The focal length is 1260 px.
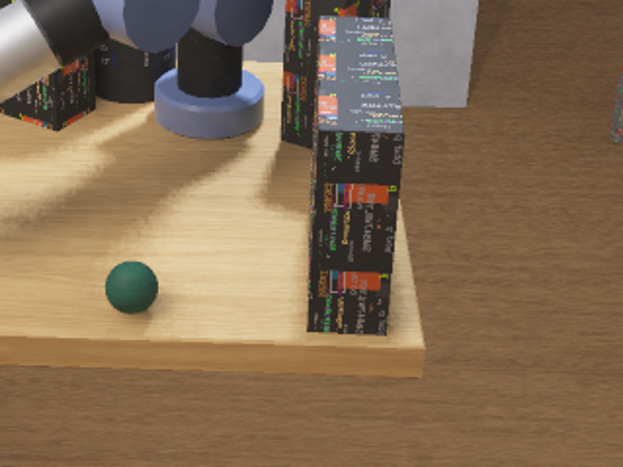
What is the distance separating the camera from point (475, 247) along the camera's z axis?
2.46 m

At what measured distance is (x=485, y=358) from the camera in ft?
7.10

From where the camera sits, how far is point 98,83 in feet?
4.10

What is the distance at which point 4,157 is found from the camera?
1.14 meters

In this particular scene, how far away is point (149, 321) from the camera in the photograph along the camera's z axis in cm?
93.8
